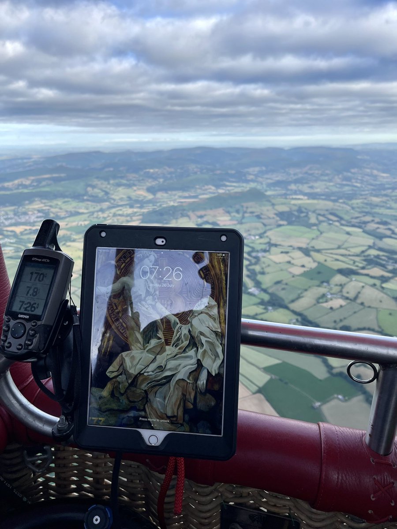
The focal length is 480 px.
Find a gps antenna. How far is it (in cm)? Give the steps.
Location: (47, 236)
Edges: (45, 248), (50, 218)
Size in pixels = sqrt((50 - 45)^2 + (248 - 218)^2) = 30 px
Real size ≈ 3.3 cm
Distance = focal length * real size / size in pixels = 480 * 3.3 / 30 = 52.8 cm
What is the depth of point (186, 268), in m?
0.480
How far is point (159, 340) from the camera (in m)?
0.478
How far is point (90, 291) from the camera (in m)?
0.484
